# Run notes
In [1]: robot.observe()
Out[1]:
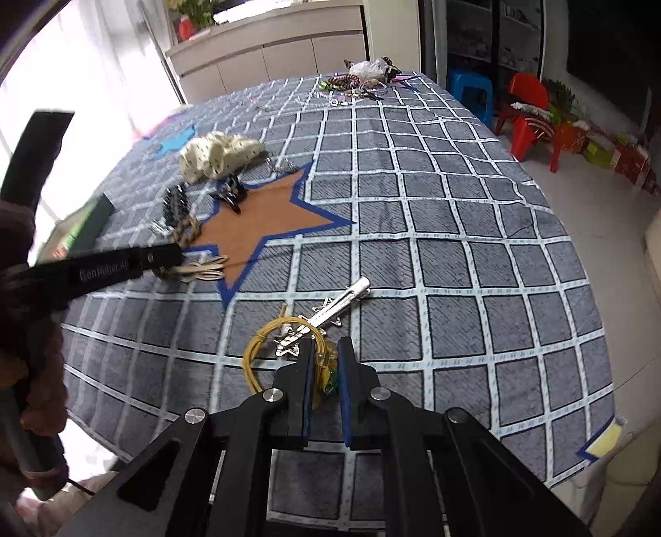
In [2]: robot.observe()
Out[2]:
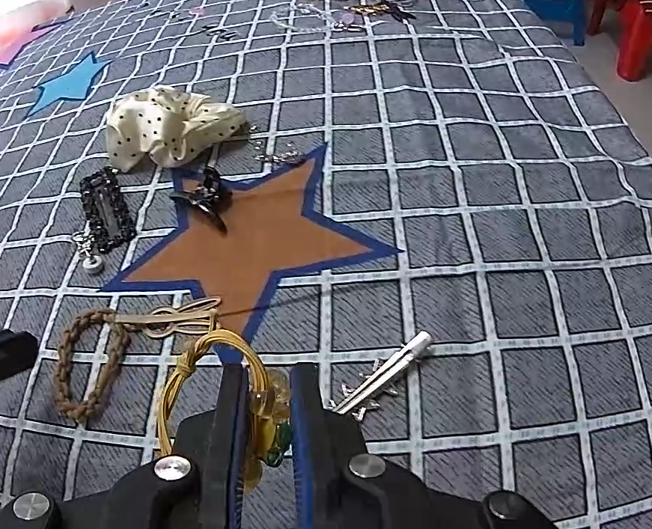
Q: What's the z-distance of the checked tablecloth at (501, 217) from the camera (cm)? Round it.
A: 25 centimeters
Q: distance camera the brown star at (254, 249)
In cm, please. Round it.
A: 25 centimeters
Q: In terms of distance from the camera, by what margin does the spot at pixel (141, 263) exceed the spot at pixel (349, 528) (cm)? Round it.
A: 19 centimeters
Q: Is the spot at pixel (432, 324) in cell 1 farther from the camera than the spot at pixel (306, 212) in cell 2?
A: No
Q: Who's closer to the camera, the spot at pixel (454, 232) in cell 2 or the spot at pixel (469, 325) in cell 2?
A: The spot at pixel (469, 325) in cell 2
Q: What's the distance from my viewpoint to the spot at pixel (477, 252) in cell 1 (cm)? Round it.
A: 15 centimeters
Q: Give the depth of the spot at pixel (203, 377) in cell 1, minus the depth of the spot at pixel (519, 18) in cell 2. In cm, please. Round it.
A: -27 centimeters
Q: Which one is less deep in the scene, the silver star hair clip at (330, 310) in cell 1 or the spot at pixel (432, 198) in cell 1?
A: The silver star hair clip at (330, 310) in cell 1
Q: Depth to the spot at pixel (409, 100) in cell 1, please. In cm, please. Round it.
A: 32 centimeters
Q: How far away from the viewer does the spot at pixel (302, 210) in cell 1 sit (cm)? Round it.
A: 20 centimeters
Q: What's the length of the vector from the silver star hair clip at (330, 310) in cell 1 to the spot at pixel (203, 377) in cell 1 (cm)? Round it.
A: 9 centimeters
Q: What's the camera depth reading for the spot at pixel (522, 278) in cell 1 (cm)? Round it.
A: 14 centimeters
